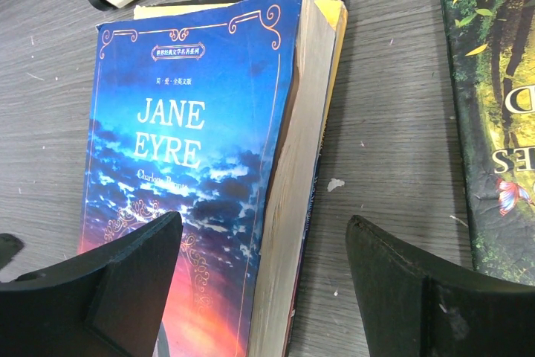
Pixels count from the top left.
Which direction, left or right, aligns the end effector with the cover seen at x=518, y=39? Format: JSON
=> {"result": "right"}
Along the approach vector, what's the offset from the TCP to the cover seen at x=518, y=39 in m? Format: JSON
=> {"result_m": 0.047}
